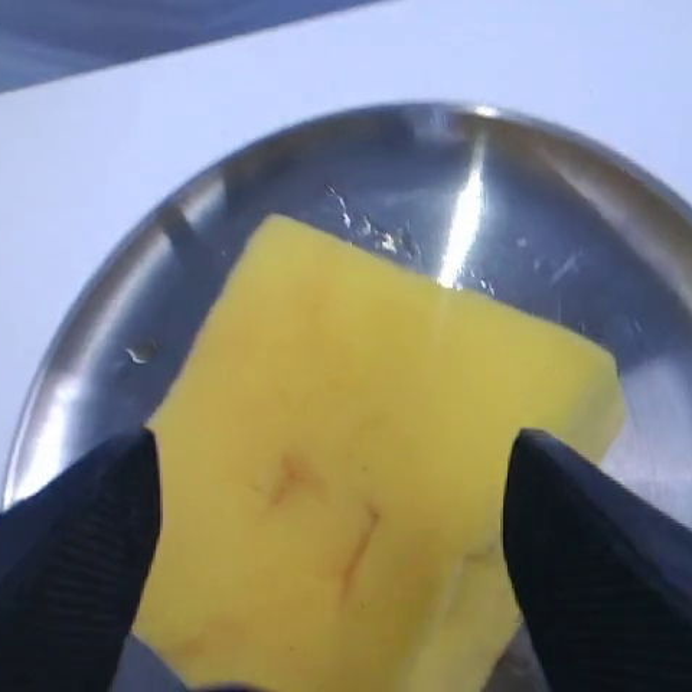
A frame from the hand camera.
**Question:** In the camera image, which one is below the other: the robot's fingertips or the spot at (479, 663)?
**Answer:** the spot at (479, 663)

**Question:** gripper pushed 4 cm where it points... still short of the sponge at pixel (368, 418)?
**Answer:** yes

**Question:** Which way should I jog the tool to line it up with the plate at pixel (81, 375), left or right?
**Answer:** left

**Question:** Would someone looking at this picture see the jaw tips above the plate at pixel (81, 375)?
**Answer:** no

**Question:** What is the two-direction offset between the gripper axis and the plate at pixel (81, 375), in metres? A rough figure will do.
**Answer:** 0.09 to the left, 0.04 down

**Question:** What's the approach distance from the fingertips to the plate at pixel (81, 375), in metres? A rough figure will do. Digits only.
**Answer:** 0.15

